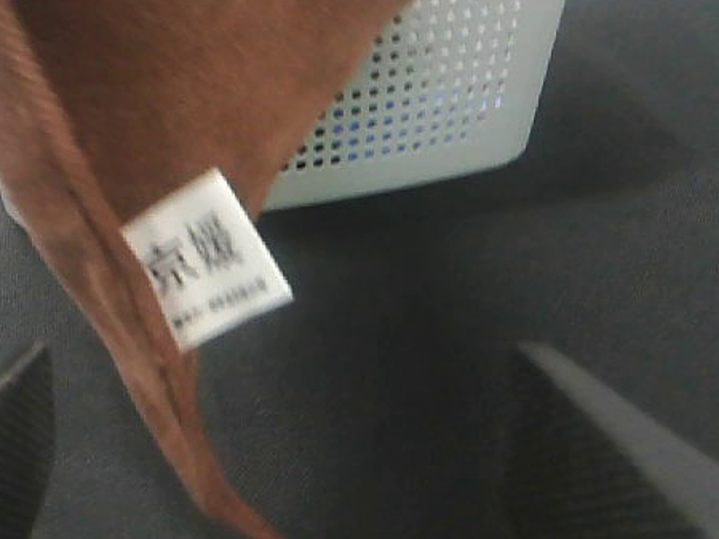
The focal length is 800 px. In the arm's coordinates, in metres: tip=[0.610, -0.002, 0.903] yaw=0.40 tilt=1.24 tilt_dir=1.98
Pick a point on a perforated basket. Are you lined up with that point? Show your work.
Perforated basket: at (468, 77)
Going straight down, the gripper lands: below the image
Gap right in the image ≈ 0.104 m
Gap up in the image ≈ 0.287 m
Image right, in the arm's axes = (cos(yaw), sin(yaw)) = (cos(0.40), sin(0.40)) = (0.921, 0.389)
Image up, in the arm's axes = (-sin(yaw), cos(yaw)) = (-0.389, 0.921)
Move = gap right × image right + gap up × image up = 0.104 × (0.921, 0.389) + 0.287 × (-0.389, 0.921) = (-0.016, 0.305) m
Goal = tip + move = (0.610, -0.002) + (-0.016, 0.305) = (0.594, 0.303) m
Length of the move = √((-0.016)² + 0.305²) = 0.305 m
Lined up (within 0.02 m)? 0.305 ≥ 0.02, so no
